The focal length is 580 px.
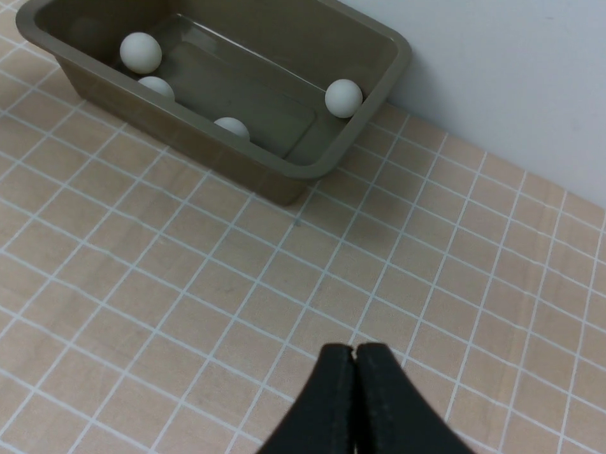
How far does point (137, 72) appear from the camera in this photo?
0.607 meters

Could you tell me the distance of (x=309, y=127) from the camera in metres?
0.607

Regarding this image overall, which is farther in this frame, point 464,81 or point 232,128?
point 464,81

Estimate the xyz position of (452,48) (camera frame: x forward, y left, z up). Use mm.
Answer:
(573, -148, 178)

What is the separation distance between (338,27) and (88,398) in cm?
41.3

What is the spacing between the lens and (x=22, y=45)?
0.607 meters

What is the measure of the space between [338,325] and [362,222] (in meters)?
0.113

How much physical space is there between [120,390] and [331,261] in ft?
0.671

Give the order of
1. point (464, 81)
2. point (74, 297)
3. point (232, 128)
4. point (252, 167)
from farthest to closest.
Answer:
point (464, 81) → point (232, 128) → point (252, 167) → point (74, 297)

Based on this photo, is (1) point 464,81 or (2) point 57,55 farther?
(1) point 464,81

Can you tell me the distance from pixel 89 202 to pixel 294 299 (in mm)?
198

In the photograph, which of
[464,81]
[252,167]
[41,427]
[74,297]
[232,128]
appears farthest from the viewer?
[464,81]

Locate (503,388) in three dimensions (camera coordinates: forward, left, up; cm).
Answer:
(48.2, -17.0, -13.7)

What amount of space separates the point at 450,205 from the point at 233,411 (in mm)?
297

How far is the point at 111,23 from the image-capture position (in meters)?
0.590

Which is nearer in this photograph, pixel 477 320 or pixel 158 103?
pixel 158 103

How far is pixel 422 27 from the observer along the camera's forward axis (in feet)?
1.875

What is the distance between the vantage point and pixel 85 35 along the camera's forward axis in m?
0.567

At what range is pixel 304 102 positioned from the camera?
0.627 m

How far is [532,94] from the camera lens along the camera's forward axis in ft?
1.859

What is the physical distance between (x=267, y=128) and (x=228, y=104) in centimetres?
4.8

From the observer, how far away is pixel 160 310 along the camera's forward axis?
0.474 metres

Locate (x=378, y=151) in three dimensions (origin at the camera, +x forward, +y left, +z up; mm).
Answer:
(609, -80, 80)
